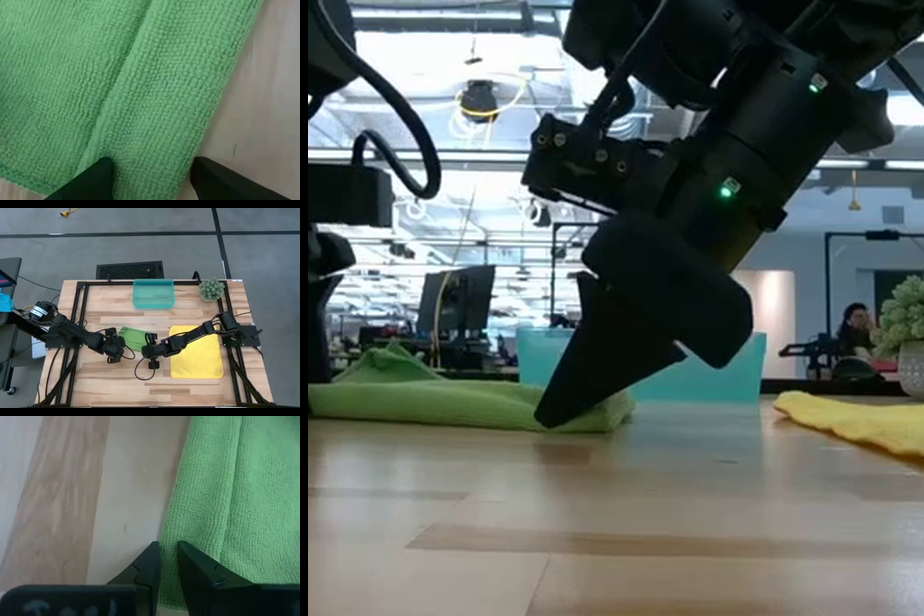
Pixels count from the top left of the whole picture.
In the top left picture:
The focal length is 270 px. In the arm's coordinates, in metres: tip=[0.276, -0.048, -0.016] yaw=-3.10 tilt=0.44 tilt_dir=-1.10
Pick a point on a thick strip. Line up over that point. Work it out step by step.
Thick strip: at (174, 95)
Where the gripper would land: (151, 169)
Error right in the image ≈ 0.010 m
Error up in the image ≈ 0.029 m
Image right, in the arm's axes = (cos(yaw), sin(yaw)) = (cos(-3.10), sin(-3.10)) = (-0.999, -0.042)
Image up, in the arm's axes = (-sin(yaw), cos(yaw)) = (0.042, -0.999)
Move = error right × image right + error up × image up = 0.010 × (-0.999, -0.042) + 0.029 × (0.042, -0.999) = (-0.009, -0.029) m
Target = tip + move = (0.276, -0.048) + (-0.009, -0.029) = (0.267, -0.077) m
Distance to move = √((-0.009)² + (-0.029)²) = 0.030 m
Lined up before moving (within 0.02 m)? 0.030 ≥ 0.02, so no
